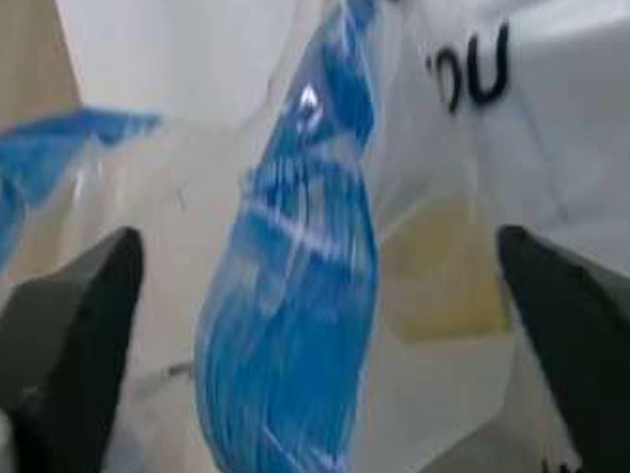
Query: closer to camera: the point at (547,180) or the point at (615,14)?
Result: It's the point at (615,14).
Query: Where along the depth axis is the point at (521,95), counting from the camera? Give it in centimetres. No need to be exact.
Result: 27 centimeters.
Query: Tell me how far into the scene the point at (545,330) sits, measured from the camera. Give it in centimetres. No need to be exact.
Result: Looks like 12 centimeters.
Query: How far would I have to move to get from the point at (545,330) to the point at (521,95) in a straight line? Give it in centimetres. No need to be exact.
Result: Around 16 centimeters, point to point.
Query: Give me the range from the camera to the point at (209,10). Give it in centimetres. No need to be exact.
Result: Roughly 54 centimeters.
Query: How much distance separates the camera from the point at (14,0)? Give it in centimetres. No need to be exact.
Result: About 199 centimeters.
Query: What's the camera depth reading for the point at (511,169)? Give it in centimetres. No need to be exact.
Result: Roughly 28 centimeters from the viewpoint.
